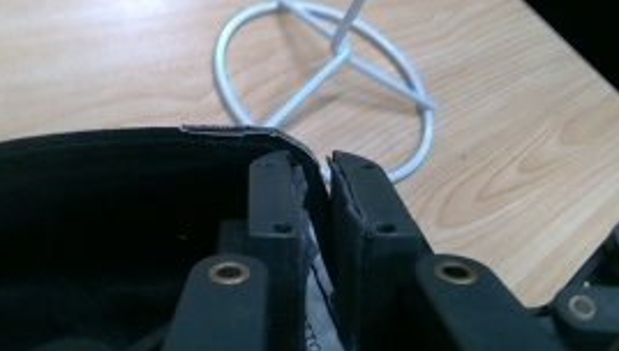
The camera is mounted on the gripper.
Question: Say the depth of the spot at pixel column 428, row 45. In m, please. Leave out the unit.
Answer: 0.364

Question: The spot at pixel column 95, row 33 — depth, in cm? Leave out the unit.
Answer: 24.8

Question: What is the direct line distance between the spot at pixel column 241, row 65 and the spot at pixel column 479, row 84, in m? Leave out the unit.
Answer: 0.178

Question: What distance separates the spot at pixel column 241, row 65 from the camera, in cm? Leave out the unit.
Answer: 27.7

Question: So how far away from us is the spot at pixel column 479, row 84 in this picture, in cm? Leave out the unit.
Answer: 36.3

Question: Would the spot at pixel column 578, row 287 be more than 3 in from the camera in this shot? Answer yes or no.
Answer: yes

